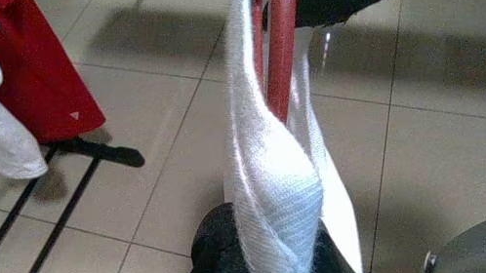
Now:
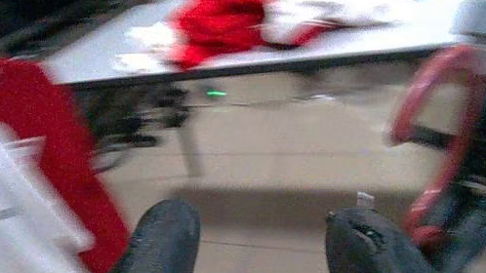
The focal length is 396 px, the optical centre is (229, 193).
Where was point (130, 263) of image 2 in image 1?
on the gripper
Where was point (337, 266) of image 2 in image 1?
on the gripper
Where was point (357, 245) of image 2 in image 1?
on the gripper
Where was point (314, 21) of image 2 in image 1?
out of view
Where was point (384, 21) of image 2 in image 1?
out of view
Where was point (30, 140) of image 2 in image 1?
out of view
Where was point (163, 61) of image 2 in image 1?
out of view
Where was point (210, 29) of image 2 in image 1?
out of view
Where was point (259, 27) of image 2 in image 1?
out of view
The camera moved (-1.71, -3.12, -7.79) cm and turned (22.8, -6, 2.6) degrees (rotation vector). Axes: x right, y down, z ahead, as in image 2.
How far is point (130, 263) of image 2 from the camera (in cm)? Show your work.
In image 1: it moves with the camera, so can't triangulate
Depth ≈ 6.8 cm
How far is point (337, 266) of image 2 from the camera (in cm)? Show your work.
In image 1: it moves with the camera, so can't triangulate
Depth ≈ 9.1 cm
